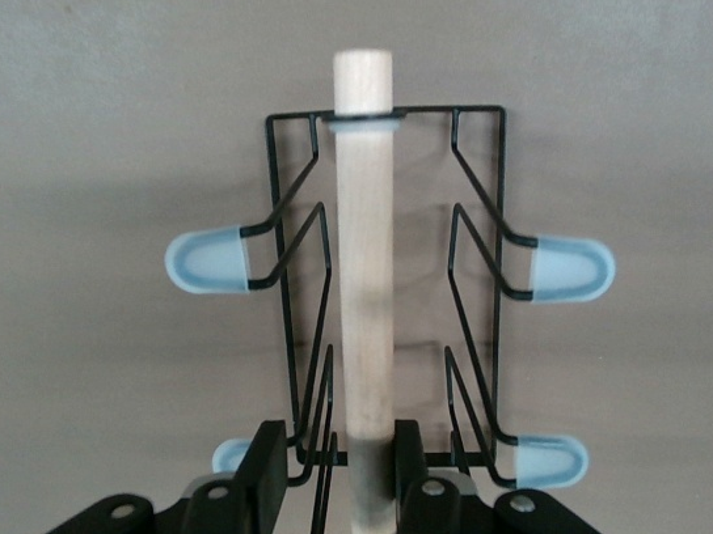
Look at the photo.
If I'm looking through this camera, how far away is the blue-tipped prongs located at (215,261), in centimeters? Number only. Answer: 14.3
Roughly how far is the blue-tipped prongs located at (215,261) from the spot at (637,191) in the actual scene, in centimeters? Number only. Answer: 24.5
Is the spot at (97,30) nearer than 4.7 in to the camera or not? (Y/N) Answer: N
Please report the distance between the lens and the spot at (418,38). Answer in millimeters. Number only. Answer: 266
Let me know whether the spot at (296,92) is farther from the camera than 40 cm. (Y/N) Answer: N
